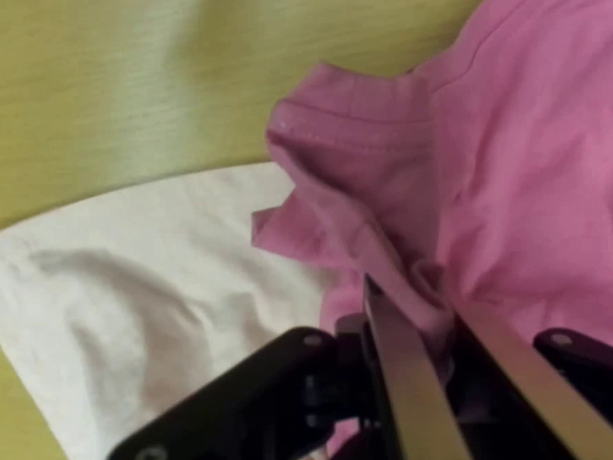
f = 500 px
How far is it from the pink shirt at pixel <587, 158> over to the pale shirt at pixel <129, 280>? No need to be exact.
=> 241 millimeters
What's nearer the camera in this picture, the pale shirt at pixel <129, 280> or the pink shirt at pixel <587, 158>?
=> the pink shirt
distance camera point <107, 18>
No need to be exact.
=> 262 millimeters
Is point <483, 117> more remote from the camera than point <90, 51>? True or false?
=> false
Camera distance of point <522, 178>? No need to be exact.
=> 215 millimeters
